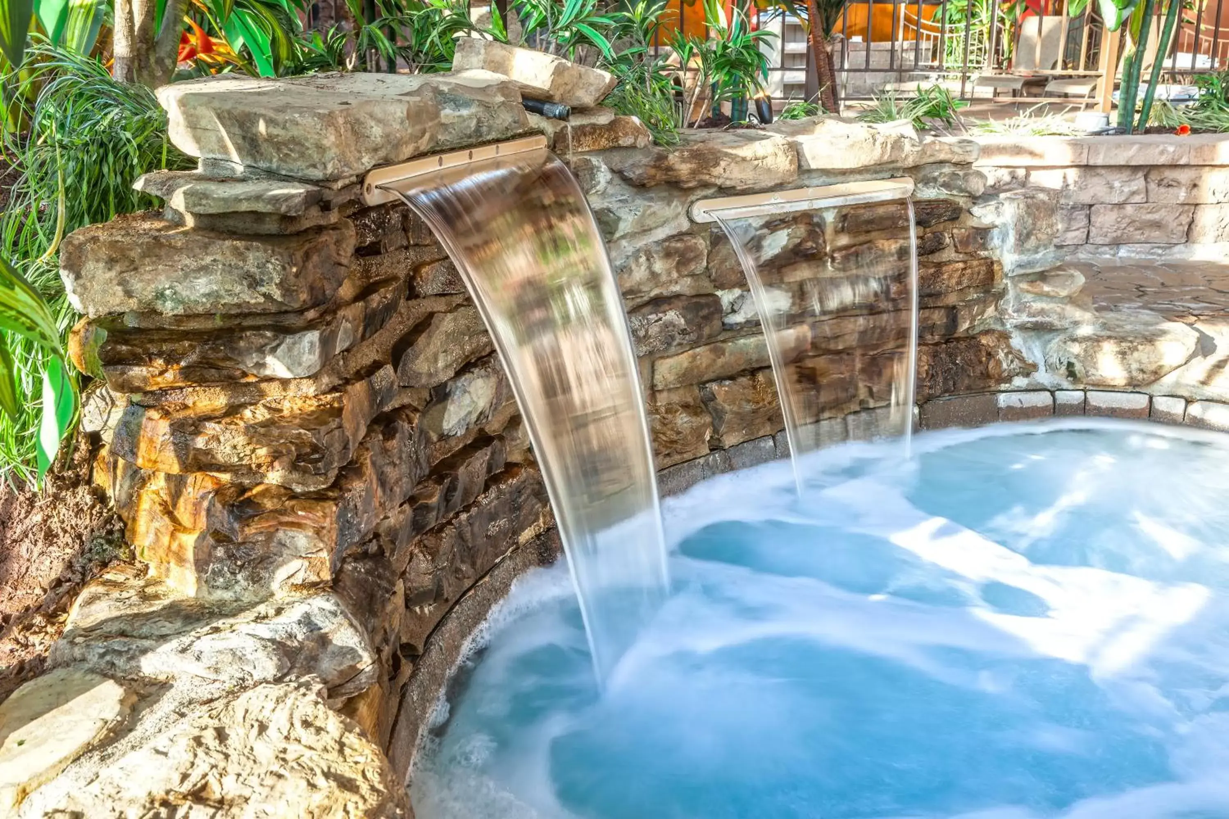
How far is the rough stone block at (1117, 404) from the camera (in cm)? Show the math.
Edges: (1085, 403), (1149, 406)
Actual size ≈ 28.4 cm
Size in pixels = √((1149 − 1085)² + (406 − 403)²) = 64 px
Focal length ≈ 1030 px
Distance from the camera = focal length × actual size / size in pixels = 1030 × 28.4 / 64 = 457.1 cm
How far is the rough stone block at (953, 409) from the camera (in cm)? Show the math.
Edges: (919, 416), (997, 407)
Actual size ≈ 35.8 cm
Size in pixels = √((997 − 919)² + (416 − 407)²) = 79 px
Distance from the camera = focal length × actual size / size in pixels = 1030 × 35.8 / 79 = 466.8 cm
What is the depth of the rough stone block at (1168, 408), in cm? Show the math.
Edges: (1150, 411), (1185, 411)
Actual size ≈ 15.5 cm
Size in pixels = 1185 − 1150 = 35 px
Distance from the camera = focal length × actual size / size in pixels = 1030 × 15.5 / 35 = 456.1 cm
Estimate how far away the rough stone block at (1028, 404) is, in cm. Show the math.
Edges: (997, 407), (1053, 403)
Actual size ≈ 25.8 cm
Size in pixels = √((1053 − 997)² + (407 − 403)²) = 56 px
Distance from the camera = focal length × actual size / size in pixels = 1030 × 25.8 / 56 = 474.5 cm
